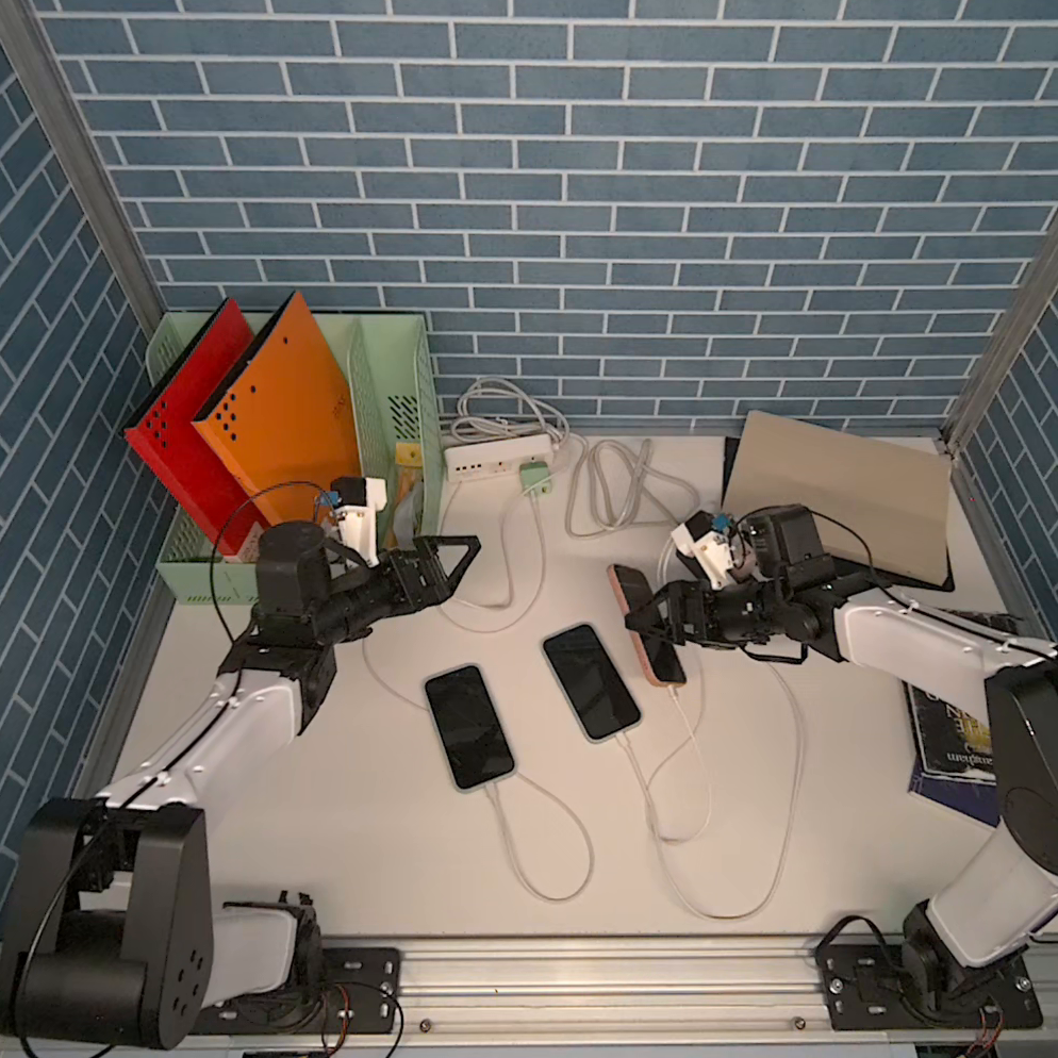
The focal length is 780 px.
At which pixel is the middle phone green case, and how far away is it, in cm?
(575, 654), 99.8 cm
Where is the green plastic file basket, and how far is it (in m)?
(385, 364), 1.040 m
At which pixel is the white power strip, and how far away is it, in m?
(493, 465), 1.148 m
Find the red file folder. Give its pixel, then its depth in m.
(165, 428), 0.844 m
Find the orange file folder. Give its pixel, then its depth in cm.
(280, 433), 98.9 cm
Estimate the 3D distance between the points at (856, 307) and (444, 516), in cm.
65.1
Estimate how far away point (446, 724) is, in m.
0.921
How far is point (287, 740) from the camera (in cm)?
61.6
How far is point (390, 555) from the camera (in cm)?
74.4
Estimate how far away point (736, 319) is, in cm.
110.5
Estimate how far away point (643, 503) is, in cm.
115.2
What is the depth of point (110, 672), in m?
1.006
